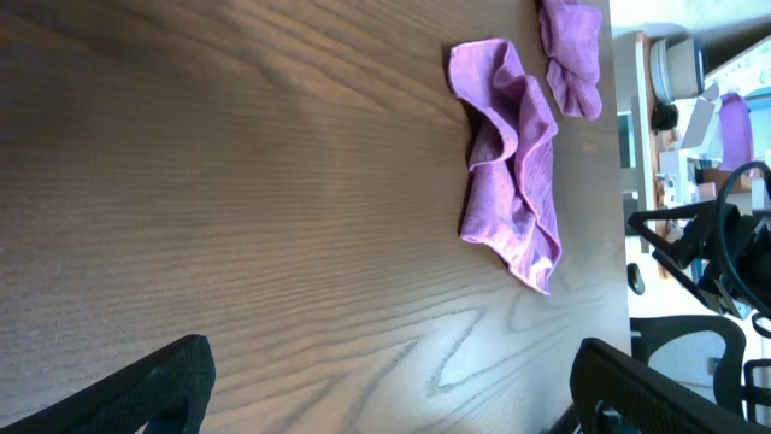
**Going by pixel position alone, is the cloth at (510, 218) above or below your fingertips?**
above

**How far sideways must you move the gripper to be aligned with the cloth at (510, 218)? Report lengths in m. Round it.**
right 0.13 m

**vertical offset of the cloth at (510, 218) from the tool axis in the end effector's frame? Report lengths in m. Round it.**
down 0.11 m

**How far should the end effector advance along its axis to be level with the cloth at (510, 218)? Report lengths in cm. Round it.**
29 cm

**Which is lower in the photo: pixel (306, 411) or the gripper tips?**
pixel (306, 411)

